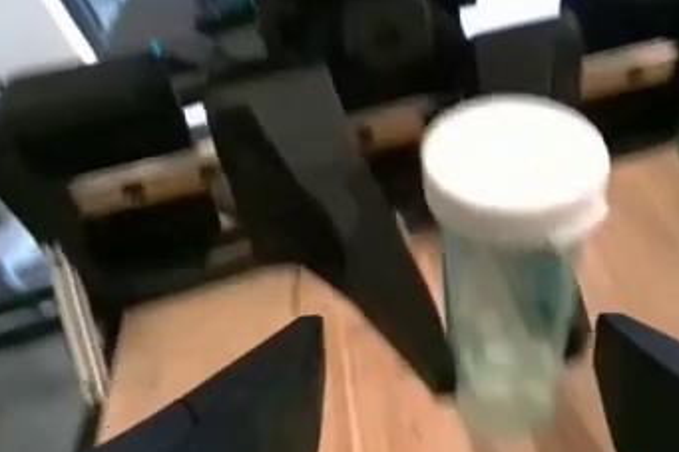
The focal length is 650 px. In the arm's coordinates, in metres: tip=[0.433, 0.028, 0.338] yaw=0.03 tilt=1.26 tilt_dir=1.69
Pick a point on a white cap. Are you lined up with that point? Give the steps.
White cap: at (512, 148)
Going straight down, the gripper lands at: (473, 341)
Error right in the picture ~ 0.013 m
Error up in the picture ~ 0.004 m
Picture right, in the arm's axes = (cos(yaw), sin(yaw)) = (cos(0.03), sin(0.03)) = (1.000, 0.030)
Picture up, in the arm's axes = (-sin(yaw), cos(yaw)) = (-0.030, 1.000)
Move = error right * picture right + error up * picture up = 0.013 * (1.000, 0.030) + 0.004 * (-0.030, 1.000) = (0.013, 0.004) m
New position = tip + move = (0.433, 0.028) + (0.013, 0.004) = (0.446, 0.032) m
Distance to move = sqrt(0.013**2 + 0.004**2) = 0.014 m
Lined up (within 0.02 m)? 0.014 < 0.02, so yes
